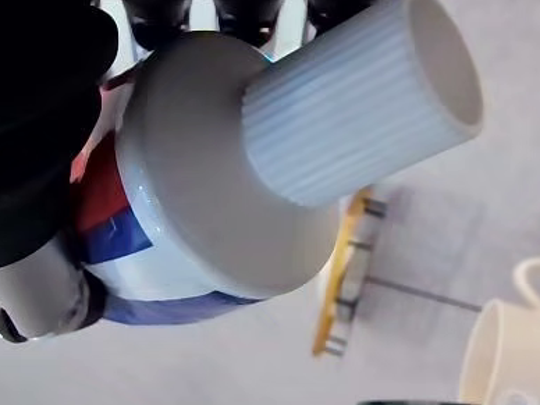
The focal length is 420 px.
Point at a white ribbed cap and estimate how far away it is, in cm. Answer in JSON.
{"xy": [380, 95], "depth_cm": 7.0}
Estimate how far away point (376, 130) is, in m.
0.072
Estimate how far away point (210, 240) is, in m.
0.080
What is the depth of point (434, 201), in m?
0.589
